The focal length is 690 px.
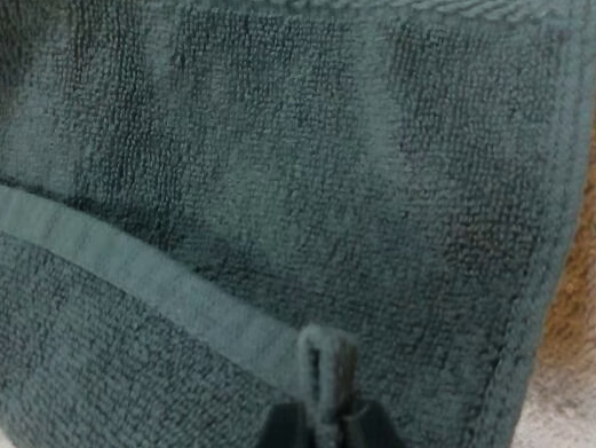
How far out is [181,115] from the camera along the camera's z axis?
0.546ft

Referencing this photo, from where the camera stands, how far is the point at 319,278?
0.150m

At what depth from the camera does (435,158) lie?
145 mm

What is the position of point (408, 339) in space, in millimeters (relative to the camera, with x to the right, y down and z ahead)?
(23, 24, 145)

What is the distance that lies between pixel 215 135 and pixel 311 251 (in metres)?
0.037

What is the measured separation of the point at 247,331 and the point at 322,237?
2.6 centimetres

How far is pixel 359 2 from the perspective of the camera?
0.501 feet

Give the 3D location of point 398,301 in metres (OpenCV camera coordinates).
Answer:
(0.021, 0.016, 0.146)

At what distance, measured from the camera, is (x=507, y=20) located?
14.4 centimetres

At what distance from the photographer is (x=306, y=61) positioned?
156 mm

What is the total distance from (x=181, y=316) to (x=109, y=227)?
29 mm

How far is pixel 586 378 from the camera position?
0.193m

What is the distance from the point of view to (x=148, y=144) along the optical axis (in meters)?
0.167

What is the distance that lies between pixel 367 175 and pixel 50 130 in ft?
0.270

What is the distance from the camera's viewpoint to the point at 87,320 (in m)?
0.155

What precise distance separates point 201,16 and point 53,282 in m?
0.071

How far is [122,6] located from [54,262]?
6.3 cm

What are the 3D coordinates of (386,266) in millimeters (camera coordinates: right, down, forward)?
(19, 9, 147)
